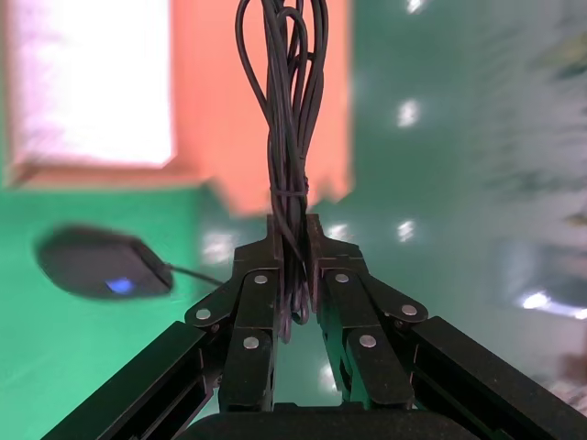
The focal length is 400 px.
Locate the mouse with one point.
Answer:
(105, 264)

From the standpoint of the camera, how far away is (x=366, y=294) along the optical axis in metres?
0.108

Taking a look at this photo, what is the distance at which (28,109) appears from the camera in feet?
1.098

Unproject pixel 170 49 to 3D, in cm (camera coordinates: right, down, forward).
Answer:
(-13.4, -18.6, 42.8)

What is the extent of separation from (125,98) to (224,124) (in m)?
0.102

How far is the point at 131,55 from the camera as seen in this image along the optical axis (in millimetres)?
398

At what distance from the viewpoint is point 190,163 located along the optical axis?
1.461 feet

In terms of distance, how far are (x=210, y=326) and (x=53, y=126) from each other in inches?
13.38

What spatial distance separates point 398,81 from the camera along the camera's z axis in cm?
63.9

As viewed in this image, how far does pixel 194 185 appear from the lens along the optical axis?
0.459 m

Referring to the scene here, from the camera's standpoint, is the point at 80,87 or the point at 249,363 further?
the point at 80,87

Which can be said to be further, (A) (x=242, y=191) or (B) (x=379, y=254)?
(B) (x=379, y=254)

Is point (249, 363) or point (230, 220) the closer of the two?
point (249, 363)

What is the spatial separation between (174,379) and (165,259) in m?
0.367

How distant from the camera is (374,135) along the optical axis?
599 mm

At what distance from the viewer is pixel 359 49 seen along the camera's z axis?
0.559m

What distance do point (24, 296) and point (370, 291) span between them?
348mm

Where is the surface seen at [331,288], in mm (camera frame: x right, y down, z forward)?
(10, 18, 109)
